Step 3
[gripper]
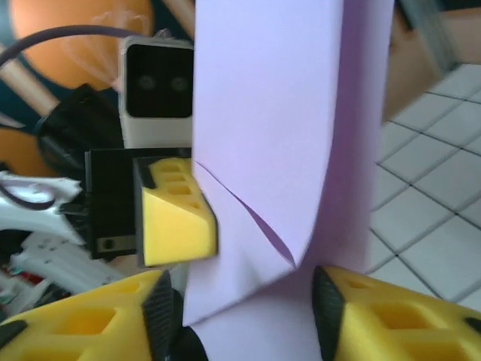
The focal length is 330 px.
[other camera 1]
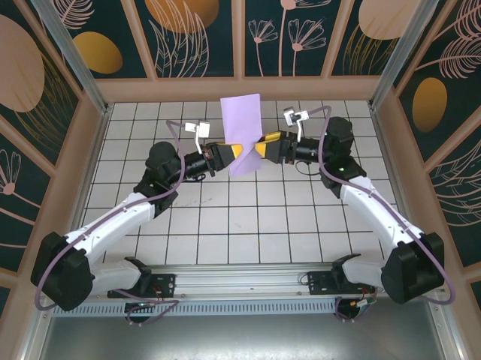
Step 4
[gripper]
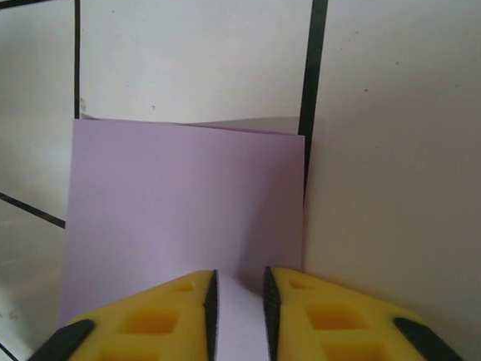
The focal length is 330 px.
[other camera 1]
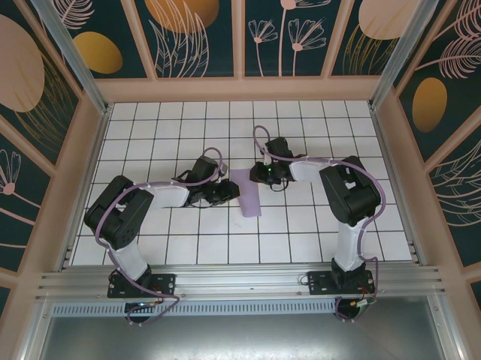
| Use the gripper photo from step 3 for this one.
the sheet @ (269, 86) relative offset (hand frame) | 0.7cm right / 5.2cm up / 1.9cm forward |
